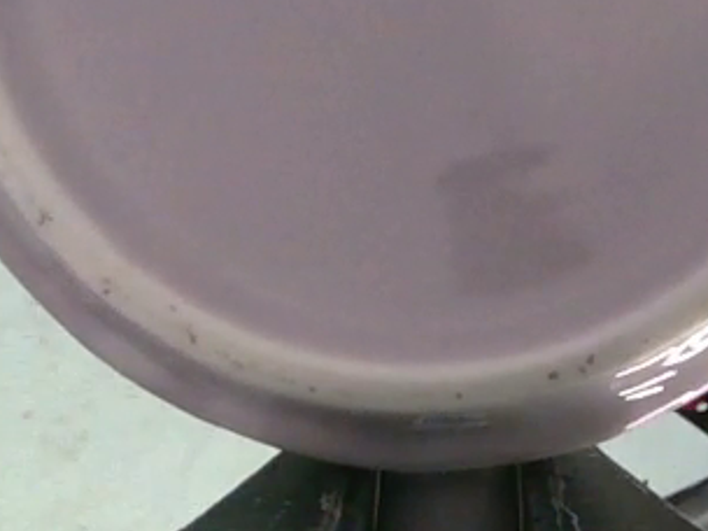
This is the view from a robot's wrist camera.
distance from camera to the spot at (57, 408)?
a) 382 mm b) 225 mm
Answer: a
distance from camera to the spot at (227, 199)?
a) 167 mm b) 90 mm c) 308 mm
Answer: b
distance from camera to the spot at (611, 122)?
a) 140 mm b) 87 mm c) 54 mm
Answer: b
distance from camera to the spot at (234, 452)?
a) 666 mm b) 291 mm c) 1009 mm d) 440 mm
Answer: d
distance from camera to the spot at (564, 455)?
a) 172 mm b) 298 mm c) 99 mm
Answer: c
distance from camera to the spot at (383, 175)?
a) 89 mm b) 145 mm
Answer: a
